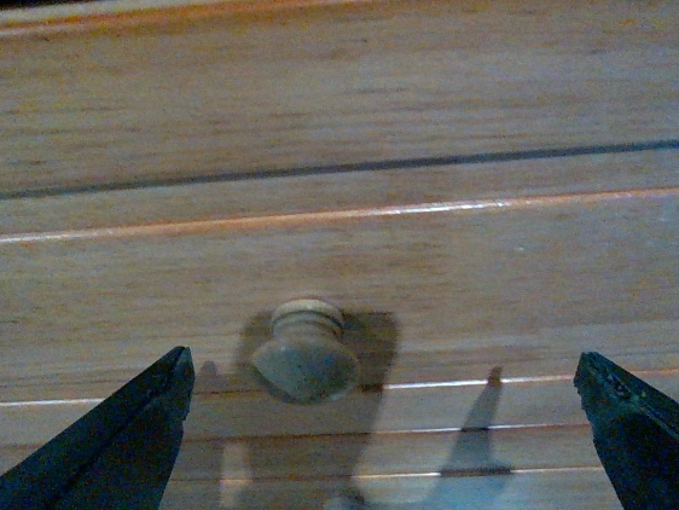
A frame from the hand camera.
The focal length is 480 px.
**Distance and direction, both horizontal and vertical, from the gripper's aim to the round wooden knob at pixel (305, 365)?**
Approximately 0.6 inches to the left and 0.0 inches up.

